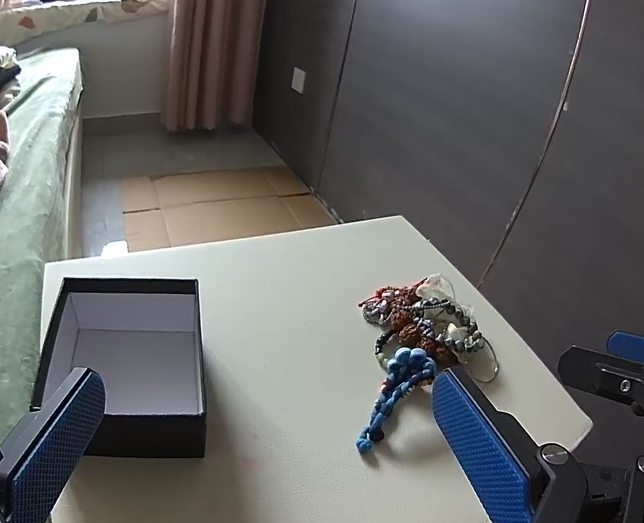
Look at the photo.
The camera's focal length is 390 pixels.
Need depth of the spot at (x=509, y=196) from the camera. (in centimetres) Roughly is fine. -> 73 cm
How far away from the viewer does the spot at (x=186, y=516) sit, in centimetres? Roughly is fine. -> 19 cm
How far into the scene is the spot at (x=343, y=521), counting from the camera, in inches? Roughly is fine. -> 8 in
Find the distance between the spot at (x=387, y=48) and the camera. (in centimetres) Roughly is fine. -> 95 cm
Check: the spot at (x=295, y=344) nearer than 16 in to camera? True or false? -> True
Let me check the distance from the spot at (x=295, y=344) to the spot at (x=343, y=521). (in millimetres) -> 152 mm
